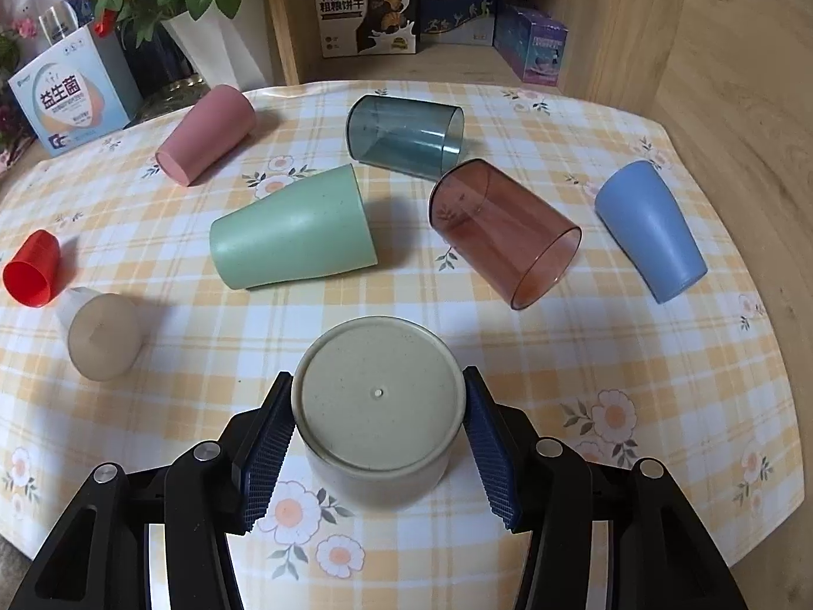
Q1. Suppose the camera faces due south. Is the beige cup at pixel (376, 391) on the west or east side of the blue cup at pixel (637, 208)?
A1. east

Q2. If someone denied that the green cup at pixel (308, 229) is nearer the camera than the beige cup at pixel (376, 391), would they be right or wrong?
A2. right

Q3. Working up from the photo's lower edge, would the beige cup at pixel (376, 391) be met later than the blue cup at pixel (637, 208)?
A3. no

Q4. Sweeping the beige cup at pixel (376, 391) farther from the blue cup at pixel (637, 208): fingers go on which side of the beige cup at pixel (376, 391), right or left, in the camera view?
A4. right

Q5. Suppose the wrist-camera picture is spun 180 degrees. Of the beige cup at pixel (376, 391) or the blue cup at pixel (637, 208), which ends up closer to the image's top?
A5. the beige cup

